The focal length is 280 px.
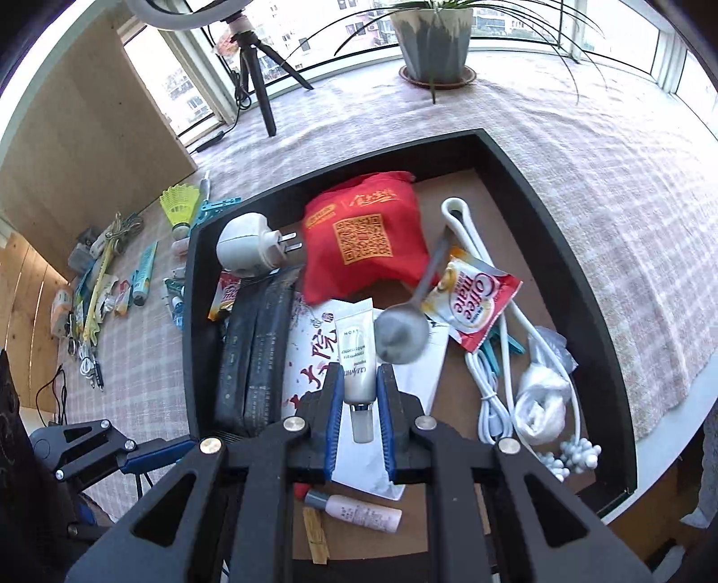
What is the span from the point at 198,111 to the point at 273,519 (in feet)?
2.150

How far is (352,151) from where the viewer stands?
30.4 centimetres

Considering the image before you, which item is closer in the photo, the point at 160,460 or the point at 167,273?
the point at 160,460

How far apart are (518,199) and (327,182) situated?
17.1cm

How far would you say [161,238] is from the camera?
1.120ft

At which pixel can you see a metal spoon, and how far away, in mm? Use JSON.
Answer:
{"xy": [404, 332], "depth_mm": 175}

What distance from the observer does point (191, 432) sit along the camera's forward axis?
17.0 centimetres

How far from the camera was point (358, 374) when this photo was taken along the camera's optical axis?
0.388 feet

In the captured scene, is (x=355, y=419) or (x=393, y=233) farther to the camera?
(x=393, y=233)

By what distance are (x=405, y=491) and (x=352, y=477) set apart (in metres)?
0.054

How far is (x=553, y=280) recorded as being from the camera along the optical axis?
0.579 ft

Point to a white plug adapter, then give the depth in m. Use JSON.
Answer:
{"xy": [247, 247], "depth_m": 0.214}

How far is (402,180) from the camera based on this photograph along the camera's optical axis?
0.736 ft

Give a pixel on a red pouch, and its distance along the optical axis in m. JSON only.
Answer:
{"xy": [363, 242], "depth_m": 0.189}

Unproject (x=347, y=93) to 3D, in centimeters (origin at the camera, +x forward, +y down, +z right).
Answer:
(36.8, -34.3, -2.2)

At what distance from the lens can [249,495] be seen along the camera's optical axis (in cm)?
4.9

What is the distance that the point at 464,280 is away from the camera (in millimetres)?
186

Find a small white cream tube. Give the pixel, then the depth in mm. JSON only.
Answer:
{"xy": [356, 354], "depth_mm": 123}

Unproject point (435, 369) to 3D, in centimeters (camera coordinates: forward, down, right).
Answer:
(16.2, 4.4, 4.7)

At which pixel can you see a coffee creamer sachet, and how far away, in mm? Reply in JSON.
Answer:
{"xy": [475, 300], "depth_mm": 186}

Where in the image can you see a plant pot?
[433, 40]

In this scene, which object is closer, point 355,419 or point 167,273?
point 355,419

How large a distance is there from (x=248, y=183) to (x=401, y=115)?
22.7cm
